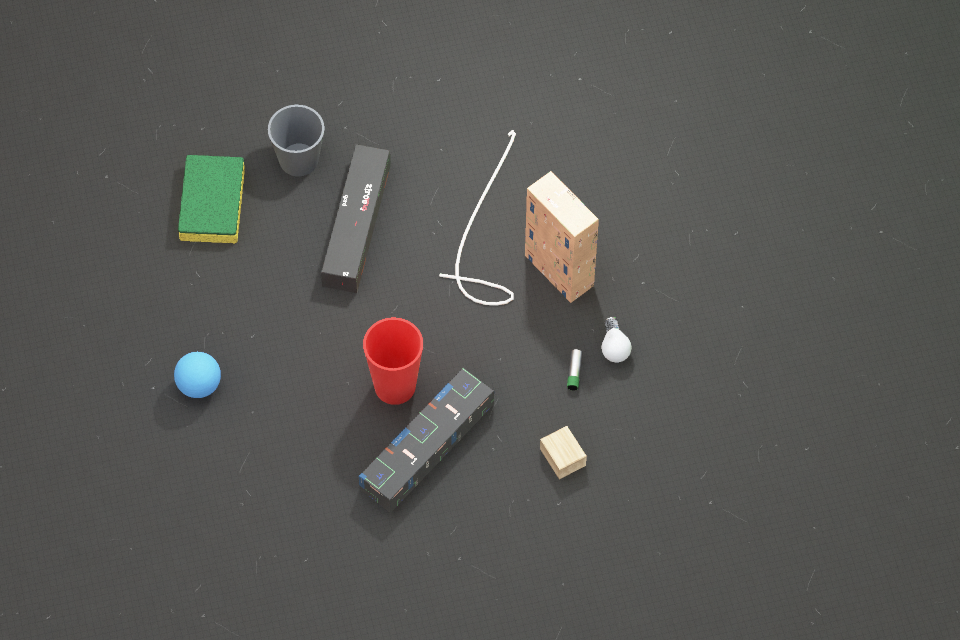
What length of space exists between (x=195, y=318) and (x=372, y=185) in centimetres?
27.9

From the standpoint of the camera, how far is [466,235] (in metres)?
3.987

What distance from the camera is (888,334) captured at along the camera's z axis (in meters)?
3.925

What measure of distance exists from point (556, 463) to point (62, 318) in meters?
0.647

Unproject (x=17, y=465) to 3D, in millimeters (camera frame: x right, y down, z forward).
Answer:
(-560, 176, 3835)

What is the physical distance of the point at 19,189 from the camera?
4020 millimetres

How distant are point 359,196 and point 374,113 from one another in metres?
0.152

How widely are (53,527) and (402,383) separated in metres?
0.453

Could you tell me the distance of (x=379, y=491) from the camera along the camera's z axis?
377.9 centimetres

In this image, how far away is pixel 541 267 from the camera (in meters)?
3.953

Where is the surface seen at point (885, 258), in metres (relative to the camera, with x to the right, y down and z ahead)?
(0.509, -0.077, 3.976)

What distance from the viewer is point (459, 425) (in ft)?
12.536

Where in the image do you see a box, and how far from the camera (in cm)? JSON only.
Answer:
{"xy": [561, 236], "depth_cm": 383.3}

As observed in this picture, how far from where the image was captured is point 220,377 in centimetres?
386.3

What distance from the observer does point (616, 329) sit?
3.896m
